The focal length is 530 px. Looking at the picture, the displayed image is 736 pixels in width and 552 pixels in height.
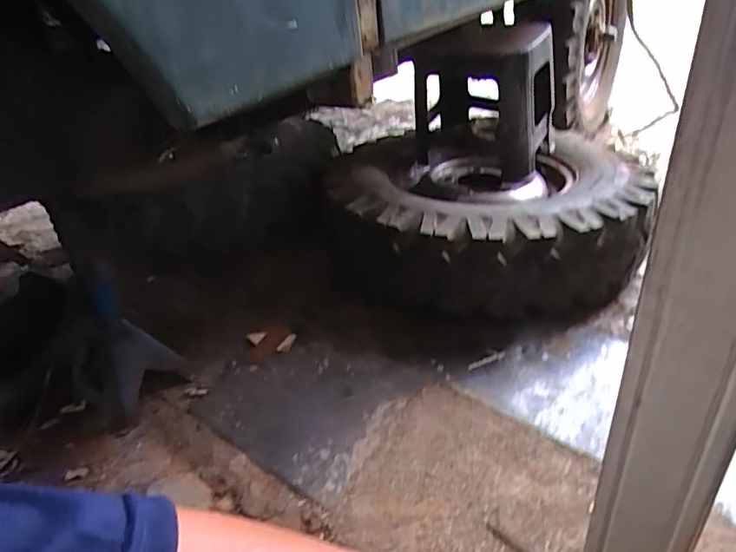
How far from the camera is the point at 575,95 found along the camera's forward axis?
1629 mm

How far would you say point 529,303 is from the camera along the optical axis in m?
1.065

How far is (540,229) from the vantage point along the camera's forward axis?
3.251 ft

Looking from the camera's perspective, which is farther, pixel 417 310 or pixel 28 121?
pixel 417 310

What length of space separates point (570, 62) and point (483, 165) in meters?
0.426

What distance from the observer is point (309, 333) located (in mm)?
1144

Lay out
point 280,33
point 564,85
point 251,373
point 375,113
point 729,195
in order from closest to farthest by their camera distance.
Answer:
point 729,195 → point 280,33 → point 251,373 → point 564,85 → point 375,113

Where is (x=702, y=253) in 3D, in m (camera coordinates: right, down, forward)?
(0.193, -0.013, 0.308)

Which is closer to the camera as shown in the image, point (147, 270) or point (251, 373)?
point (251, 373)

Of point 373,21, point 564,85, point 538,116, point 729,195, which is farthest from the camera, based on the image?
point 564,85

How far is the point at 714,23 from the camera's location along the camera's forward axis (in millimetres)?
256

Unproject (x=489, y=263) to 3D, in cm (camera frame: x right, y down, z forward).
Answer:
(22.8, -2.4, 100.2)

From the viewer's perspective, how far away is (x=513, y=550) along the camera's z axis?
695mm

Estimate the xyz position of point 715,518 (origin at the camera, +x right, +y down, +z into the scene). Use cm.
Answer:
(46.3, 32.3, 71.0)

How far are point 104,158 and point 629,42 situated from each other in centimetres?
182.0

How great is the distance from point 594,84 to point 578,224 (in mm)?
1157

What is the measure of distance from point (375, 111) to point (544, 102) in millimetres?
1334

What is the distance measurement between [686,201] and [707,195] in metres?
0.011

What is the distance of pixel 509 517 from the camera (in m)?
0.733

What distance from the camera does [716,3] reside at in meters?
0.251

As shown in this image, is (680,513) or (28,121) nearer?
(680,513)

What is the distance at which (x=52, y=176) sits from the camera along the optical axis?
2.866ft

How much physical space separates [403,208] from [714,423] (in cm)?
77.1
